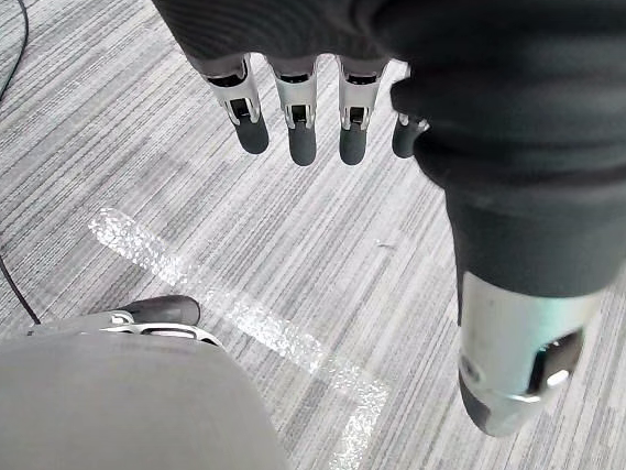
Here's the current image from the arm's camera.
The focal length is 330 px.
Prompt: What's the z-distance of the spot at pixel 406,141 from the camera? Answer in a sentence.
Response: It's 16.5 cm away.

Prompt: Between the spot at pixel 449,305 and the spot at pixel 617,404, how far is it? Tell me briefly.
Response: Close to 60.1 cm.

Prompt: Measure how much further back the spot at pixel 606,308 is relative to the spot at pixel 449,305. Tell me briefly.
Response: Looks like 17.5 cm.

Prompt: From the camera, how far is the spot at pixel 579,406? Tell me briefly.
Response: About 78.3 cm.

